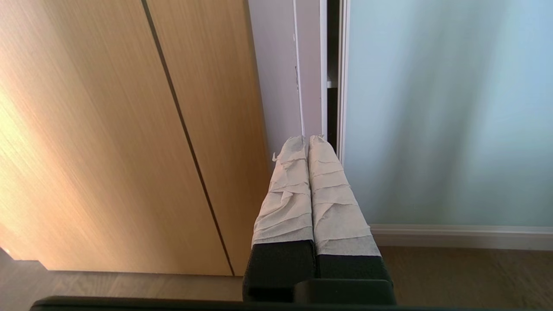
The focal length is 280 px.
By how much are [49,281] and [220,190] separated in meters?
0.852

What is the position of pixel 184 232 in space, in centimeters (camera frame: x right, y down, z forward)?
(-25.9, 20.2, 78.5)

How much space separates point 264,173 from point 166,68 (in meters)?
0.292

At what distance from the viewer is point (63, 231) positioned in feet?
2.788

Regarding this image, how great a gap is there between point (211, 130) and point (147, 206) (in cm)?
31.1

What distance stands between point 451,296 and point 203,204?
0.751m

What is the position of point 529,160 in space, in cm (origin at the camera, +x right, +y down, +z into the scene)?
(67.0, 0.1, 74.1)

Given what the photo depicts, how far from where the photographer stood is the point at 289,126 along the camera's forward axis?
0.723 metres

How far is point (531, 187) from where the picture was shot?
0.791m

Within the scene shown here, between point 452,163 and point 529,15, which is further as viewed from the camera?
point 452,163

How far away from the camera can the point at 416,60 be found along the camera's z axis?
0.621 m

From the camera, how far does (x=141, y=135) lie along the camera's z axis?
0.610 metres

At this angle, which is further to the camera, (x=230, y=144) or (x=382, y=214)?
(x=382, y=214)

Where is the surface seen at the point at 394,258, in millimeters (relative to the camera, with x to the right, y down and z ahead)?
(388, 326, 924)

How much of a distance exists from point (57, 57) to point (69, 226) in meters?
0.537

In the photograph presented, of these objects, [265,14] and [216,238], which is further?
[216,238]

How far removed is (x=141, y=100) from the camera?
0.561m

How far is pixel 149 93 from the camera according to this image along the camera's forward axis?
0.550 meters

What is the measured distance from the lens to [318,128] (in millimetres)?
717

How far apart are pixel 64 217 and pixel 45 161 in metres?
0.210

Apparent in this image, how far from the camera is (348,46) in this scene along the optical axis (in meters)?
0.620
